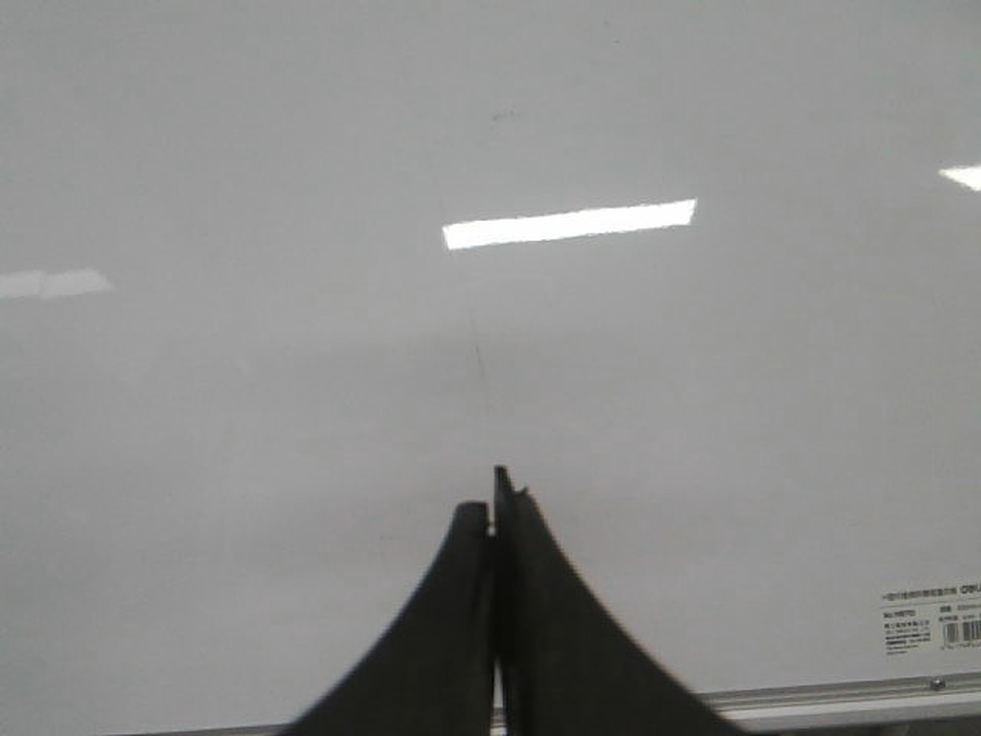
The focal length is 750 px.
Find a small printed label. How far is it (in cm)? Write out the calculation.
Position in the image: (935, 621)
Opposite edges: (929, 589), (936, 650)
Apparent size = sqrt((936 - 929)^2 + (650 - 589)^2) = 61 px
Physical size ≈ 2.5 cm
Depth = focal length * physical size / apparent size = 750 * 2.5 / 61 = 30.7 cm
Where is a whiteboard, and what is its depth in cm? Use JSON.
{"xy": [232, 460], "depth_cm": 32.0}
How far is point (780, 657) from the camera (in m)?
0.31
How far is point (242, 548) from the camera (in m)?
0.32
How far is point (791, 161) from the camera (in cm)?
29.5
